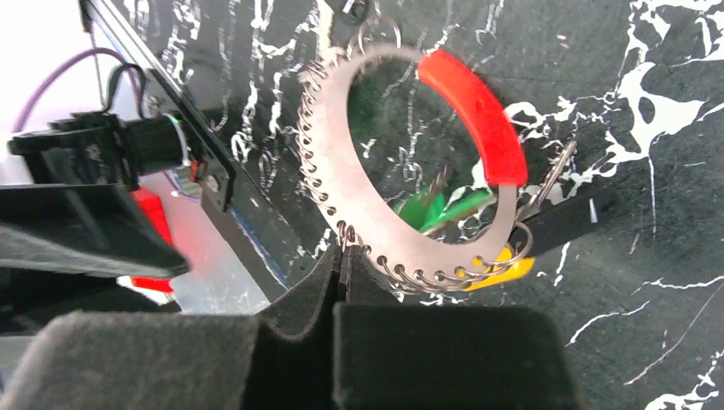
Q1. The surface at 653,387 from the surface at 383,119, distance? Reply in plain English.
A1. Straight-line distance, the surface at 653,387 to the surface at 383,119: 7.5 in.

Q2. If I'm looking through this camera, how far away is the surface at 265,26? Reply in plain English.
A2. The range from the camera to the surface at 265,26 is 10.9 in.

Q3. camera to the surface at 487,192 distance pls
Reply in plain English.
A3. The surface at 487,192 has a depth from the camera of 7.6 in.

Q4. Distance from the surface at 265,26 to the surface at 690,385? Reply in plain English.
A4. Measured point to point, the surface at 690,385 and the surface at 265,26 are 12.8 in apart.

